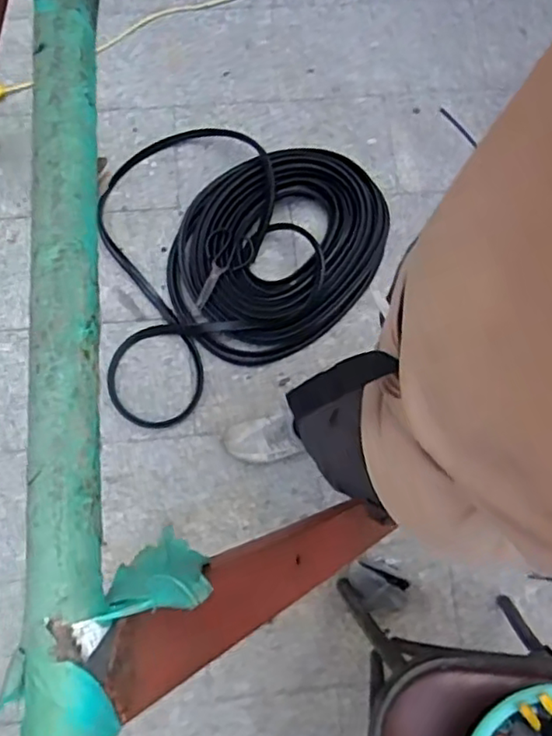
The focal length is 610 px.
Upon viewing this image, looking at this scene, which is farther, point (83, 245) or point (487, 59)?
point (487, 59)

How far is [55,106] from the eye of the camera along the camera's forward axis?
0.463m

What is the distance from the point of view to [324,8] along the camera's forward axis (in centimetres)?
167.5

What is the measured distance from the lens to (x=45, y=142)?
460mm

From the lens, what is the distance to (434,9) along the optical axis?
165.4 centimetres

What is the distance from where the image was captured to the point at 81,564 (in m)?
0.440

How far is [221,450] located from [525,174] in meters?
1.222

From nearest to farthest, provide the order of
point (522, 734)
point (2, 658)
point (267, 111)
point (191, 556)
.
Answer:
point (191, 556), point (522, 734), point (2, 658), point (267, 111)

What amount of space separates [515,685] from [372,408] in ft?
2.356

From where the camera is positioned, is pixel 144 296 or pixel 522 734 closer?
pixel 522 734

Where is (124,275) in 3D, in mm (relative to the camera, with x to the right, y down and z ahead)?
(-390, -240, 1539)

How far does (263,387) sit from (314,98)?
2.731ft

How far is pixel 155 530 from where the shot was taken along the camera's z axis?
150.4 cm

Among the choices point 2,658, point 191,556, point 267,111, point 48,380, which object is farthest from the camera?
point 267,111

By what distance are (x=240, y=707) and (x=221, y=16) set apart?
1.776 metres

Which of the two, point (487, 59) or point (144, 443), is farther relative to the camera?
point (487, 59)

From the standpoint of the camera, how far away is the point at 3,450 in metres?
1.492

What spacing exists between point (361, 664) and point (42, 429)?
126.1 centimetres

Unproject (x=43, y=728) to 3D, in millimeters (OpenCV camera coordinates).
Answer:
(-155, 238, 430)

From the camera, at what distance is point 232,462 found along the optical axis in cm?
151.7

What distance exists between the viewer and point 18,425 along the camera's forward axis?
4.892ft

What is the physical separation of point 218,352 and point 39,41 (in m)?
1.075

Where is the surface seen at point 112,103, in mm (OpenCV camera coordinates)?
(-456, -735, 1624)
